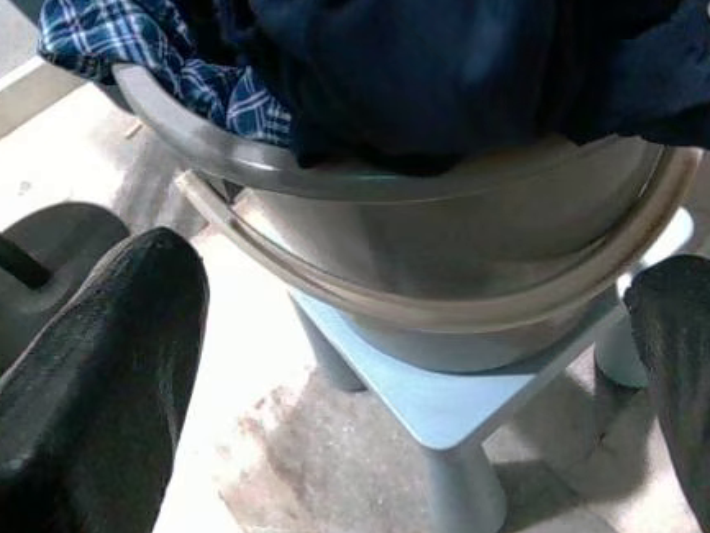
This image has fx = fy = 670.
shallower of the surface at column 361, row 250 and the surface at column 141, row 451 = surface at column 141, row 451
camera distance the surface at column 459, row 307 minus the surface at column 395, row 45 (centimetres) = 13.2
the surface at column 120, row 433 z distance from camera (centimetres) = 7.0
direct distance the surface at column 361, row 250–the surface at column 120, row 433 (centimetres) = 24.1
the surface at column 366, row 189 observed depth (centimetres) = 24.1
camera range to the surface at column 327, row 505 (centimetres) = 76.6
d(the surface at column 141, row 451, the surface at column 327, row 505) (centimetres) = 73.7
